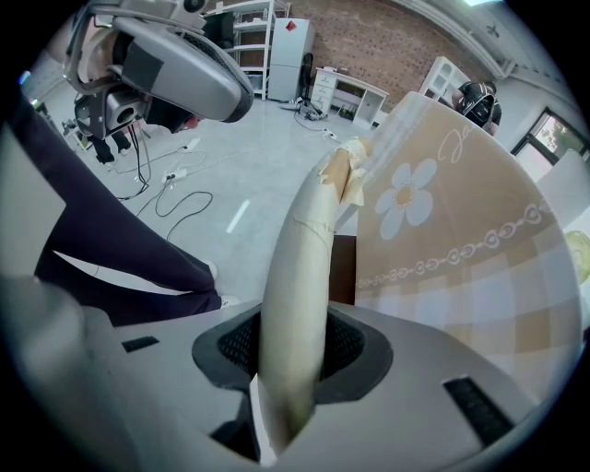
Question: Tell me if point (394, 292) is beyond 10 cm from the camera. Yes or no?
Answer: Yes

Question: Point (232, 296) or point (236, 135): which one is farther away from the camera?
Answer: Point (236, 135) is more distant.

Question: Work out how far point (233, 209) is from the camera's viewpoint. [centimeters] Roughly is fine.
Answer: Somewhere near 83 cm.

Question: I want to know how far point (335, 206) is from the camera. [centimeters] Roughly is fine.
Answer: Roughly 9 cm.

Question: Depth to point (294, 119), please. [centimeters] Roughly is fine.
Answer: Its depth is about 162 cm.

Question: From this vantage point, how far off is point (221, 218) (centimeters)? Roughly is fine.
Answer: The depth is 79 cm.

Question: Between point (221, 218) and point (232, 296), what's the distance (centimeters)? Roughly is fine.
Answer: 46 cm or so.

